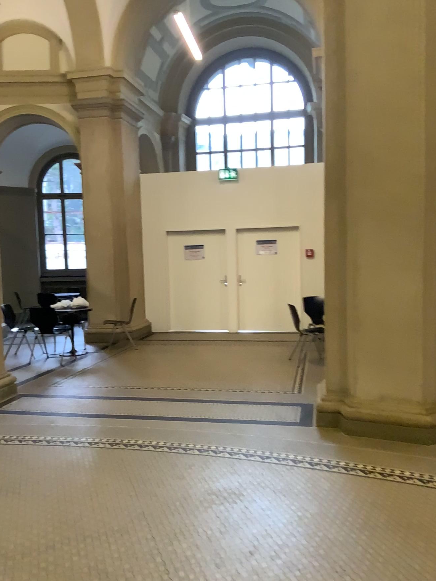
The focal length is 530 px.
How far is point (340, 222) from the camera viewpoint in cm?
450

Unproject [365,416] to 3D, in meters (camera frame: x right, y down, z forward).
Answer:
(1.20, 1.02, 4.31)

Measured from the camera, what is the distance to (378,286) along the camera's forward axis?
424cm

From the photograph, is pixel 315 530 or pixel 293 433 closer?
pixel 315 530

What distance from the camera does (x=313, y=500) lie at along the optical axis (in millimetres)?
3209

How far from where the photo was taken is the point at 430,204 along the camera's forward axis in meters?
4.06

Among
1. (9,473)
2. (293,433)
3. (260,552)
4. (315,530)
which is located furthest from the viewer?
(293,433)

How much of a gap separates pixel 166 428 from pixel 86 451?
0.72m

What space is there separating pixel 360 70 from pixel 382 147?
2.12ft

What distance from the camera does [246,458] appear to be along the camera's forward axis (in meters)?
3.88

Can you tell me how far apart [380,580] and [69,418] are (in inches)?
126

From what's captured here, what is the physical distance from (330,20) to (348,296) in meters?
2.25

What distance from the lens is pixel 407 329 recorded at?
13.7 feet

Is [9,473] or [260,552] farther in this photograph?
[9,473]

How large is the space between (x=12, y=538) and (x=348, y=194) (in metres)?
3.43

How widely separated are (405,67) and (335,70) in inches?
21.5

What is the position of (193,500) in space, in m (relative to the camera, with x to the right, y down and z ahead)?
(-0.15, 1.29, 3.24)

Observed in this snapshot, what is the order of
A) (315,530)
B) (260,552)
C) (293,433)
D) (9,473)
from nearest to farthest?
1. (260,552)
2. (315,530)
3. (9,473)
4. (293,433)

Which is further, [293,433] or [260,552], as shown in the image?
[293,433]

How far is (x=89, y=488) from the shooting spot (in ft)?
11.4

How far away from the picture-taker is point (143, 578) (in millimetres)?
2492

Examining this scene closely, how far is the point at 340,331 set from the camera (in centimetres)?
461

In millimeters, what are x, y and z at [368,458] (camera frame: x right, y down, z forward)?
(1083, 1214, 3832)
